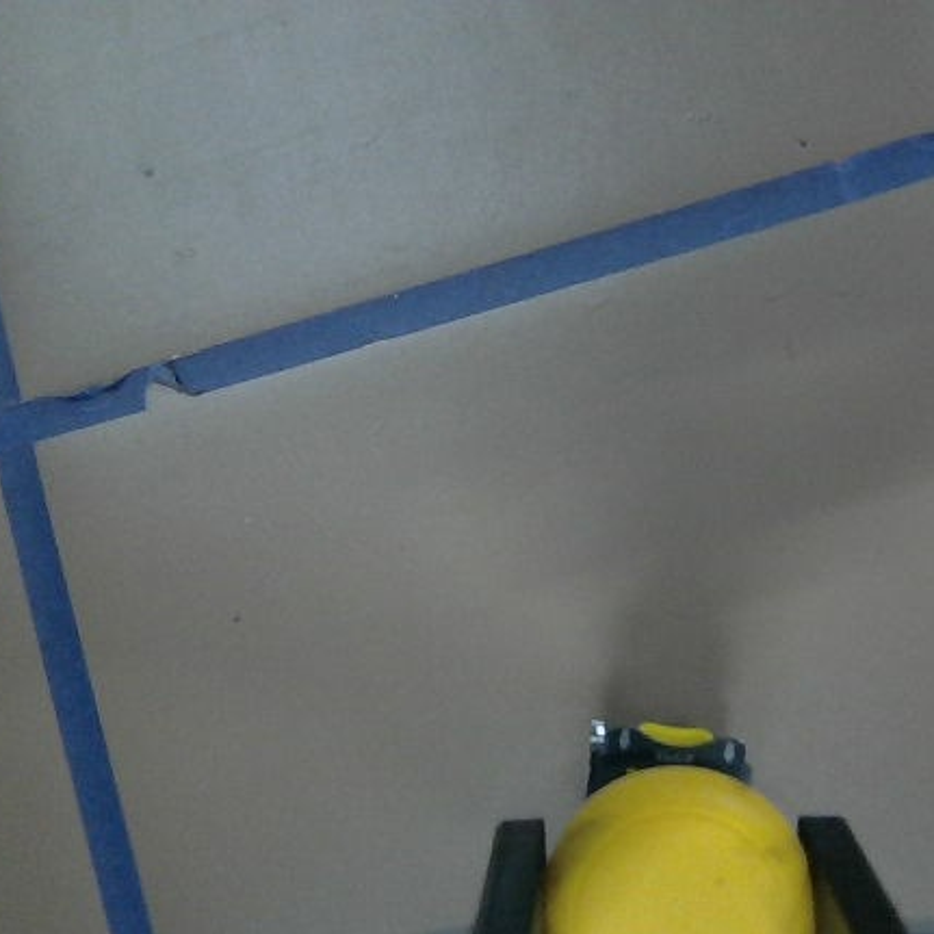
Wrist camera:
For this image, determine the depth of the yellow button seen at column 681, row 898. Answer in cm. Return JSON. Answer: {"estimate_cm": 14.5}
